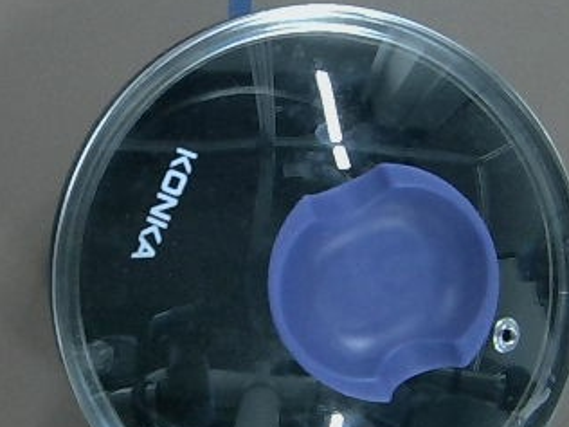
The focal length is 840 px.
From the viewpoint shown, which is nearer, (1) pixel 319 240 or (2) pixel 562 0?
(1) pixel 319 240

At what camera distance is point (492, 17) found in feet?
1.273

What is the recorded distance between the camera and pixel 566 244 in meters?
0.294

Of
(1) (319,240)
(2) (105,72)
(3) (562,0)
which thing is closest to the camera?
(1) (319,240)

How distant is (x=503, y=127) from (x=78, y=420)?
197 mm

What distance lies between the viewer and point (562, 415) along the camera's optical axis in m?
0.390

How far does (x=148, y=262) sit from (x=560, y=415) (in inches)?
8.84

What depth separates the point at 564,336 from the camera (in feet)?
0.961

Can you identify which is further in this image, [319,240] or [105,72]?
[105,72]

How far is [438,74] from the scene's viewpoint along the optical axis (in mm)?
294

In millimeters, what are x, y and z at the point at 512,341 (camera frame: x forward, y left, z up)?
(272, -70, -40)

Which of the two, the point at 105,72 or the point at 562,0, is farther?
the point at 562,0

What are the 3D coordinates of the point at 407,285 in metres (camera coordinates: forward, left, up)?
(0.231, -0.033, -0.019)

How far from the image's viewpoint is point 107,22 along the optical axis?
0.342m

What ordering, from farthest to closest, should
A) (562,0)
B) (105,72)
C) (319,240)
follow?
(562,0), (105,72), (319,240)

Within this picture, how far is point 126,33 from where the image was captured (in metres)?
0.344

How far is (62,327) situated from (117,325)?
1.7cm

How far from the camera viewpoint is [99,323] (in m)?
0.253

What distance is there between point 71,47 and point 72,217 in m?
0.112

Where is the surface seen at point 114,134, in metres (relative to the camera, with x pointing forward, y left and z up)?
(0.256, 0.053, 0.025)

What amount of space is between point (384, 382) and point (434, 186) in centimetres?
5.3

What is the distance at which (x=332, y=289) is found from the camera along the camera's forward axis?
227 millimetres

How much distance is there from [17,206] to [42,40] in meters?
0.069
